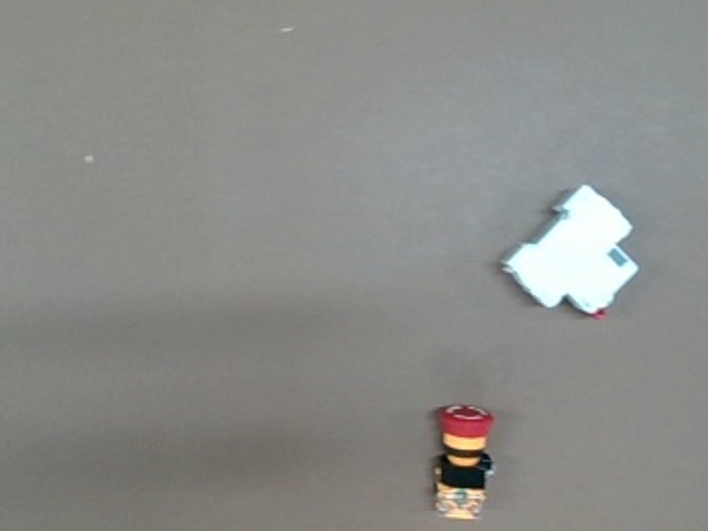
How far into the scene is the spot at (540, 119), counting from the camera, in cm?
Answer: Around 56.3cm
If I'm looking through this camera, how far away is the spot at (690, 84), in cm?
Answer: Around 55.8cm
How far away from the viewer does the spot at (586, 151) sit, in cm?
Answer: Around 56.2cm
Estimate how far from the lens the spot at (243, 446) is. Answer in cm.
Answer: Around 58.0cm
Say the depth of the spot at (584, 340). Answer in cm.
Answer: Around 56.7cm
